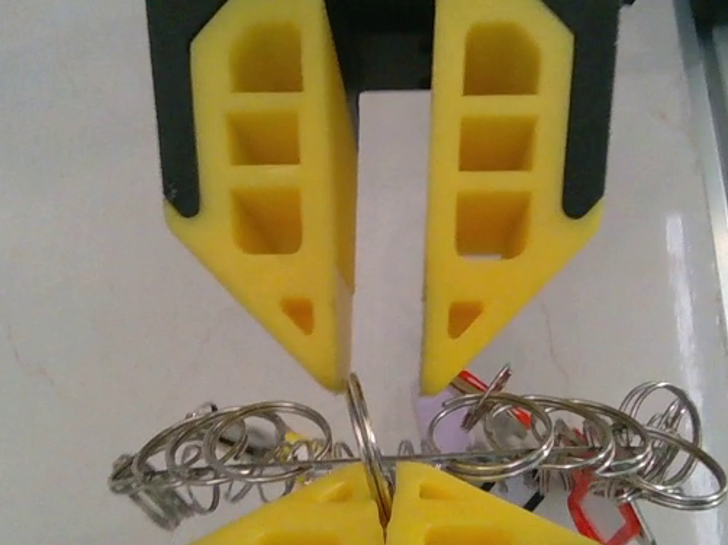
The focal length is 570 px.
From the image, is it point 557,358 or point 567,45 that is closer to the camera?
point 567,45

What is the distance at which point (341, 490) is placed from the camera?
0.08 m

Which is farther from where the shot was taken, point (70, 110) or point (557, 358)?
point (70, 110)

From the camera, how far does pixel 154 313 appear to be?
315 mm

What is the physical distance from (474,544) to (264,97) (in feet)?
0.22

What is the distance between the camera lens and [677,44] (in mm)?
312

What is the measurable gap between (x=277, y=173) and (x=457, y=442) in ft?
0.63

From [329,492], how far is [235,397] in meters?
0.22

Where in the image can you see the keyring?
[495, 445]

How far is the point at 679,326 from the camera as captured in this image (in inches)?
10.13

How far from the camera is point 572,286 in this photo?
0.27 metres

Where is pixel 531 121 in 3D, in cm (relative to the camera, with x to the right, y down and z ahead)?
(2.4, -2.2, 8.2)

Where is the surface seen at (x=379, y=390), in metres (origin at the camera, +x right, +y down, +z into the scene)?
(0.007, 0.057, 0.275)

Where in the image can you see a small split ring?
[361, 422]

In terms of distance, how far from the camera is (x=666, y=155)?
0.29 m

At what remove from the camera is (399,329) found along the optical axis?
11.17 inches

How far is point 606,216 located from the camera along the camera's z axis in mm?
283

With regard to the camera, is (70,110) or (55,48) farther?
(55,48)

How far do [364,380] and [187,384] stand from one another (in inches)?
3.67
